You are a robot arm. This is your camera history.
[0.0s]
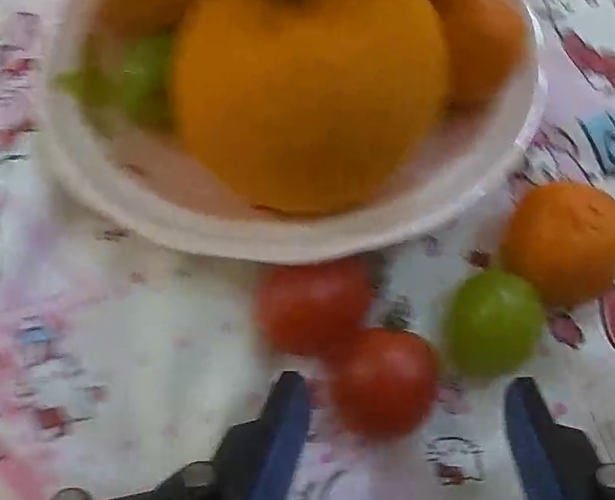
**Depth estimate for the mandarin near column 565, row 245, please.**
127mm

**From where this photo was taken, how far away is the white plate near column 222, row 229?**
132mm

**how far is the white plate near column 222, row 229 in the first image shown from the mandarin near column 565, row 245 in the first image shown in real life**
103mm

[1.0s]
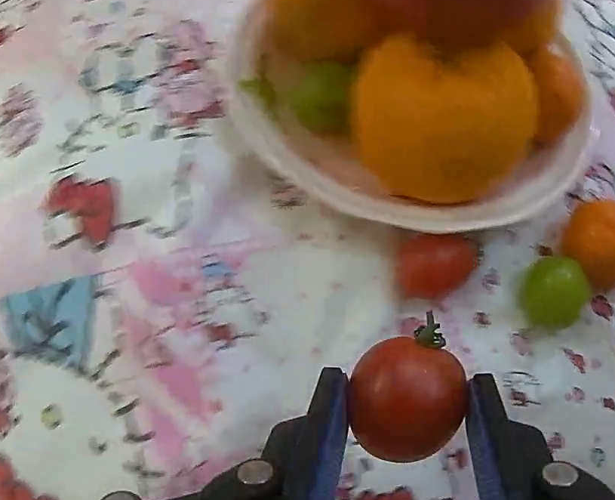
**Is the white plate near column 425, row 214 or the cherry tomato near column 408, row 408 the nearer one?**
The cherry tomato

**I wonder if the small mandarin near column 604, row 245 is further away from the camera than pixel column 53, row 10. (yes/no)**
No

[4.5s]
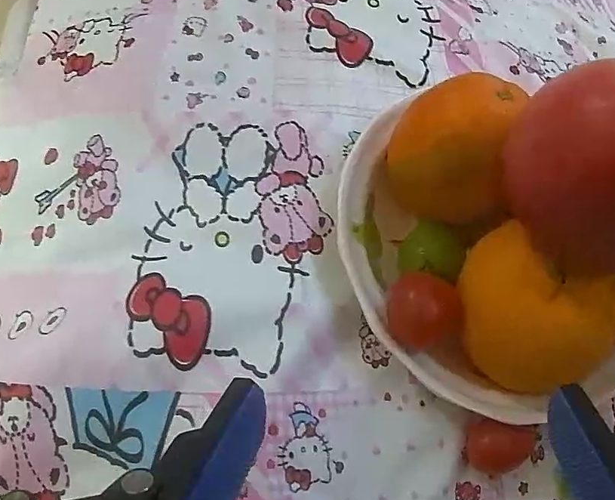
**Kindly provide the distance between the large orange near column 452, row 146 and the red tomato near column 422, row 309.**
71mm

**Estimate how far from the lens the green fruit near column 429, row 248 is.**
212mm

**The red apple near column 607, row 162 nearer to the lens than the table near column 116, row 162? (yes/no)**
Yes

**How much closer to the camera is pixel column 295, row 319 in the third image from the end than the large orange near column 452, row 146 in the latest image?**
62mm

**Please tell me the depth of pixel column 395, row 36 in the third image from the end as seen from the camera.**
104mm

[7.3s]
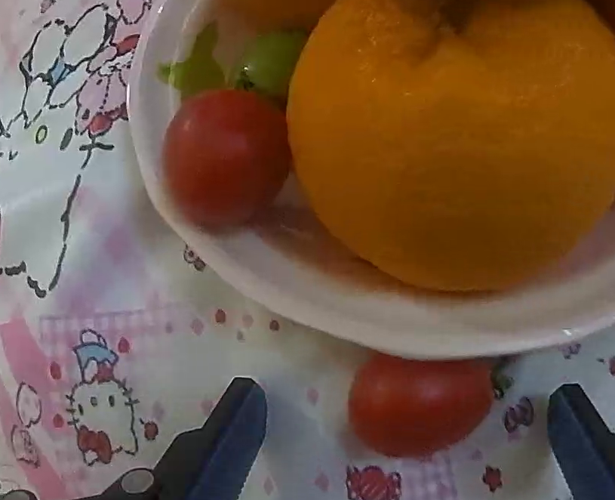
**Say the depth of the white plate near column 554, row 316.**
95mm

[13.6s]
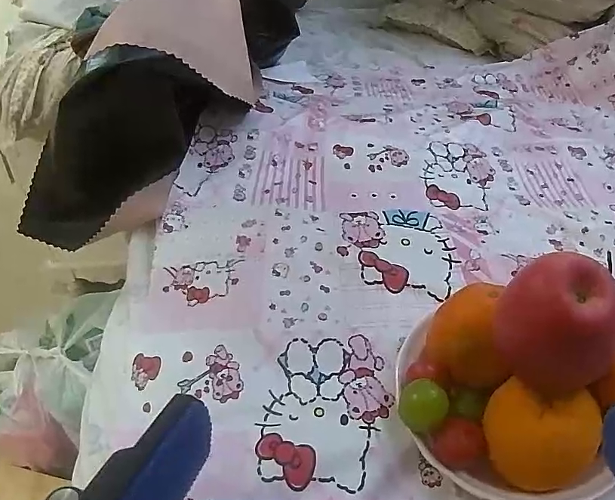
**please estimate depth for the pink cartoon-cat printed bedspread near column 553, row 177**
541mm

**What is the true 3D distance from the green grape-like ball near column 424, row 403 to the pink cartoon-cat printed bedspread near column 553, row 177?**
413mm

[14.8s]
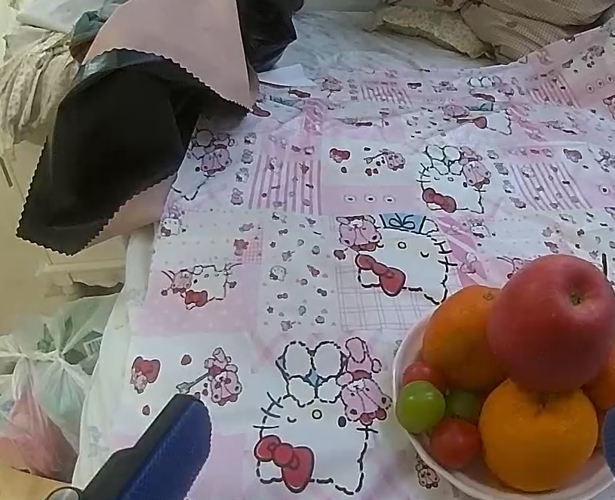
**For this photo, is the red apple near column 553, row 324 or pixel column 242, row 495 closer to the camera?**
The red apple near column 553, row 324

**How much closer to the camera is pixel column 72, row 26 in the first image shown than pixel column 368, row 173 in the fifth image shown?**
401mm

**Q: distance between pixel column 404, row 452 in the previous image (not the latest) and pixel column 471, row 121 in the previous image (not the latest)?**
516mm

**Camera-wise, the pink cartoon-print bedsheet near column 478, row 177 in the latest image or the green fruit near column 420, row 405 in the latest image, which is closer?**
The green fruit

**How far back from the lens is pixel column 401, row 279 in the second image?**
191mm

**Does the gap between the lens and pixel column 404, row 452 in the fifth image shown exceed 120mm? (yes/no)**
Yes

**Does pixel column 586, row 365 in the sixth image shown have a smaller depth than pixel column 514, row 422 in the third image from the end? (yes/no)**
No

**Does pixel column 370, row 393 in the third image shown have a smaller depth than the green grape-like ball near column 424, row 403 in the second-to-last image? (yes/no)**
Yes

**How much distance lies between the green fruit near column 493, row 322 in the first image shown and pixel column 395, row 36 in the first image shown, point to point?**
86mm

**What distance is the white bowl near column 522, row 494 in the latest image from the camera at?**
245mm

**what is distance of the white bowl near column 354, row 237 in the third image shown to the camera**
216mm

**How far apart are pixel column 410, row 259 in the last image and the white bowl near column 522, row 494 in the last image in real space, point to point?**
255mm

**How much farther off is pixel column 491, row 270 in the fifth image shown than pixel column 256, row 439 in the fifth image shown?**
123mm

